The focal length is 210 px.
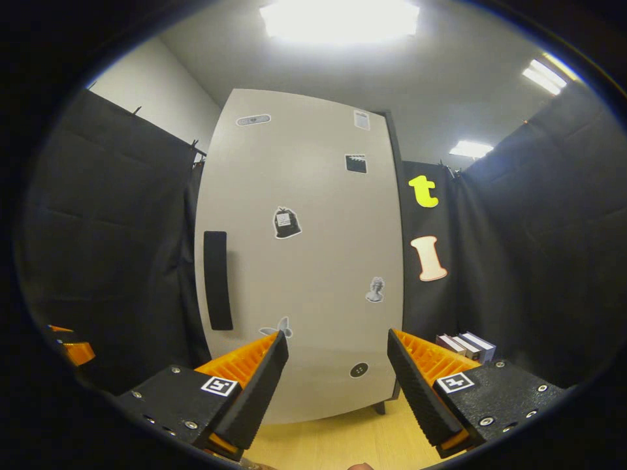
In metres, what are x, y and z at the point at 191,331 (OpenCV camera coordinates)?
(-0.233, 0.198, 0.302)

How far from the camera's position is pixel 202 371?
7.0cm

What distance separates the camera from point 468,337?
158mm

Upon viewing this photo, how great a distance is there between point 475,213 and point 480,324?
263 mm

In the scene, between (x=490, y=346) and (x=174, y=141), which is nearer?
(x=490, y=346)

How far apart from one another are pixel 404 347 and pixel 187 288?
351 mm

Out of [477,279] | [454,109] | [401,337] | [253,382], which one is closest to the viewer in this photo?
[253,382]

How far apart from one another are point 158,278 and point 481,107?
3.889 feet

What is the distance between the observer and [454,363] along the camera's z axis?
0.066 metres

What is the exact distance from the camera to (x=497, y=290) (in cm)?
26.0

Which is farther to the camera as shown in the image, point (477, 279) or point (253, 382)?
point (477, 279)

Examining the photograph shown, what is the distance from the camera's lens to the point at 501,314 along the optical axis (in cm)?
23.3

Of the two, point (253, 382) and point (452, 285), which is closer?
point (253, 382)

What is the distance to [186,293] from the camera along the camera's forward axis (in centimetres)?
31.0

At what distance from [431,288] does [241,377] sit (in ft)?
1.286

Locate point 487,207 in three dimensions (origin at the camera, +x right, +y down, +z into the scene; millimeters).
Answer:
(348, -68, 311)

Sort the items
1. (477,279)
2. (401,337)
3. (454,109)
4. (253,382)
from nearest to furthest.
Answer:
(253,382), (401,337), (477,279), (454,109)

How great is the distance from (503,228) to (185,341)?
645 mm

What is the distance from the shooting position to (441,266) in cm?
36.9

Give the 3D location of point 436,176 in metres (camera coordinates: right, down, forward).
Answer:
(0.312, -0.174, 0.450)

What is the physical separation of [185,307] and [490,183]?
2.112 ft

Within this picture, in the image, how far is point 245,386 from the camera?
65 mm

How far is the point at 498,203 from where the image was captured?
277 millimetres
